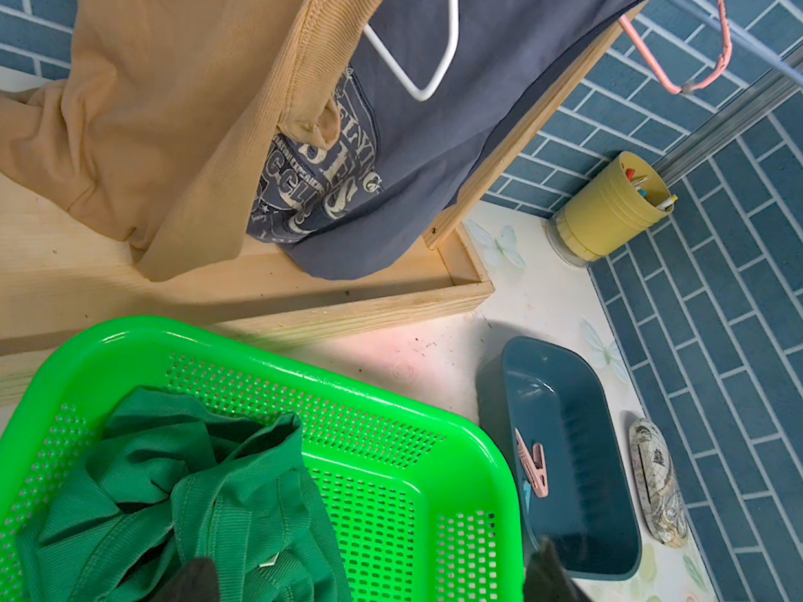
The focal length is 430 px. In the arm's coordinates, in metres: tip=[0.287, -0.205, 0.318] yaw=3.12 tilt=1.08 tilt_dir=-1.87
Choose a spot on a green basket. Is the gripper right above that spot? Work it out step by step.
Green basket: at (459, 571)
Where the gripper would land: (181, 586)
Gap right in the picture ~ 0.222 m
Gap up in the picture ~ 0.011 m
Picture right, in the arm's axes = (cos(yaw), sin(yaw)) = (cos(3.12), sin(3.12)) = (-1.000, 0.022)
Picture up, in the arm's axes = (-sin(yaw), cos(yaw)) = (-0.022, -1.000)
Move = gap right * picture right + gap up * picture up = 0.222 * (-1.000, 0.022) + 0.011 * (-0.022, -1.000) = (-0.222, -0.006) m
Goal = tip + move = (0.287, -0.205) + (-0.222, -0.006) = (0.065, -0.211) m
Length of the move = sqrt((-0.222)**2 + (-0.006)**2) = 0.222 m
Lined up (within 0.02 m)? 0.222 >= 0.02, so no
